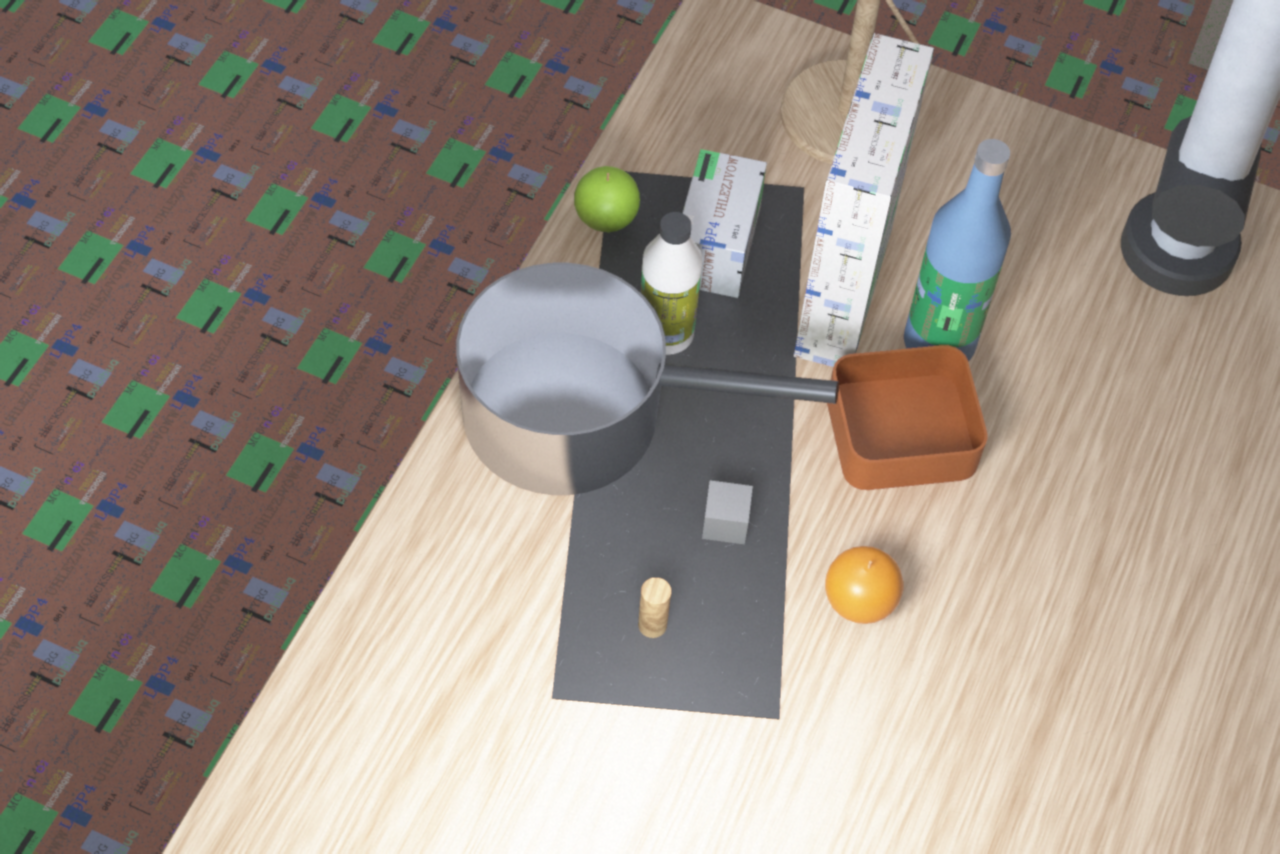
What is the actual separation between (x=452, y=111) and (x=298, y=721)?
1446mm

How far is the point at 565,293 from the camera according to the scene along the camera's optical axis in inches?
83.64

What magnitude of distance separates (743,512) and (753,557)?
50mm

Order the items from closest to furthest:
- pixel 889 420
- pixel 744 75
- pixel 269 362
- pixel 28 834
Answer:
1. pixel 889 420
2. pixel 744 75
3. pixel 28 834
4. pixel 269 362

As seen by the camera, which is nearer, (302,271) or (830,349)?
(830,349)

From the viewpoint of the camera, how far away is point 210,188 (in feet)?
10.127

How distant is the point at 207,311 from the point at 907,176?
111.1 cm

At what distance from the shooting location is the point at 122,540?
2.771 m

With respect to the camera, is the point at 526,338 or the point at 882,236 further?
the point at 526,338

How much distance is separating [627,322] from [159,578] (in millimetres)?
917

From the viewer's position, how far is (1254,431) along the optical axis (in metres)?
2.159

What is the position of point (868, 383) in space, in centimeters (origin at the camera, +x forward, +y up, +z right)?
(216.6, 4.4, 23.2)

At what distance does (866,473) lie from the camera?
6.805 ft

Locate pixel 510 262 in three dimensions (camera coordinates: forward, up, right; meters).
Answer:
(3.039, 0.234, -0.184)

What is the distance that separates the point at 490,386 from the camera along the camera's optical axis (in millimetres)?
2140

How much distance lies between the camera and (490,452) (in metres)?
2.059

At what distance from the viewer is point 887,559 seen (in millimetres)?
1989
